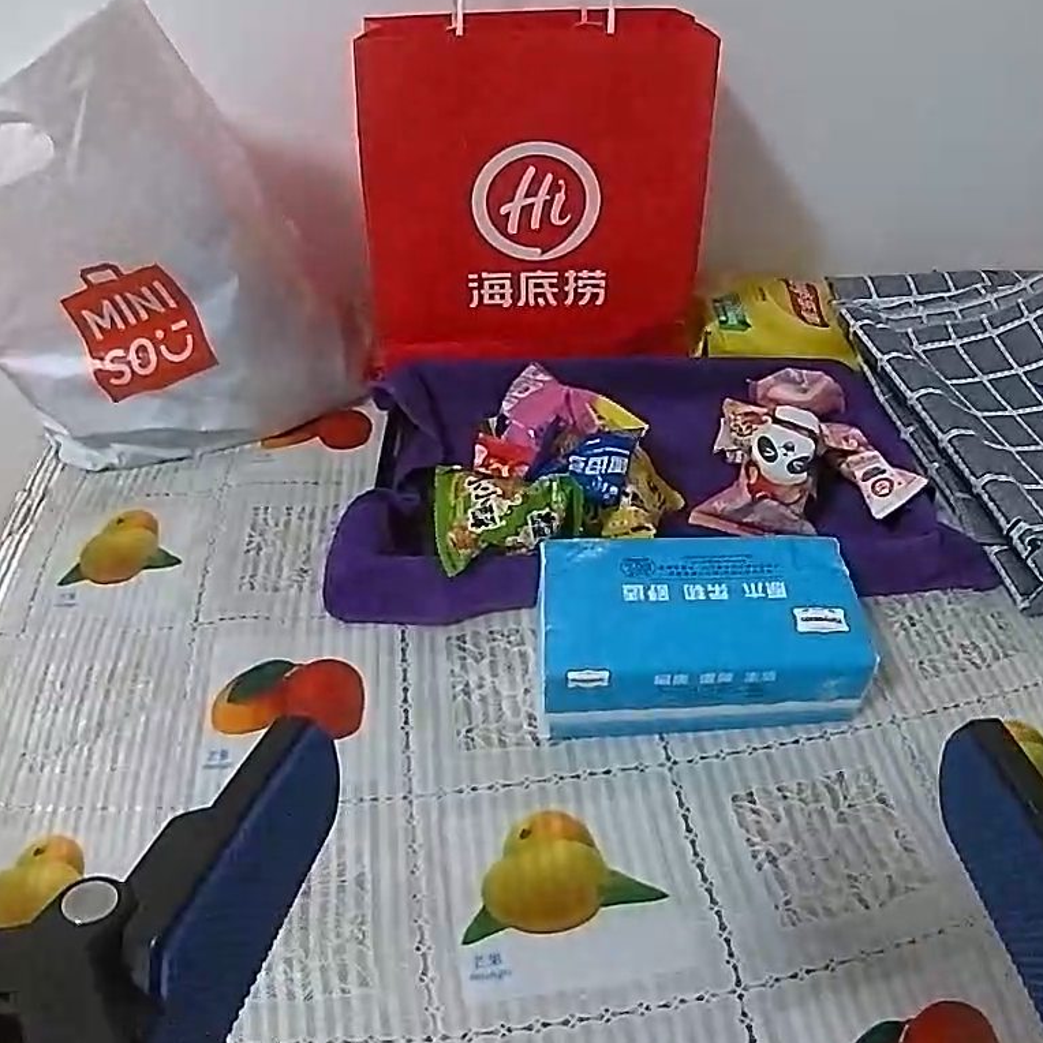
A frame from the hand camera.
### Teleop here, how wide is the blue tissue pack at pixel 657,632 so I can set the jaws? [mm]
94mm

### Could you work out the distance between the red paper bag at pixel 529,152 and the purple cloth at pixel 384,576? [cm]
28.0cm

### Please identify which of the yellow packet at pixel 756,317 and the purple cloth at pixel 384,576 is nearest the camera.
the purple cloth

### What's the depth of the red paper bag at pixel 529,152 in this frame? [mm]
503mm

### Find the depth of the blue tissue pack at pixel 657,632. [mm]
376mm

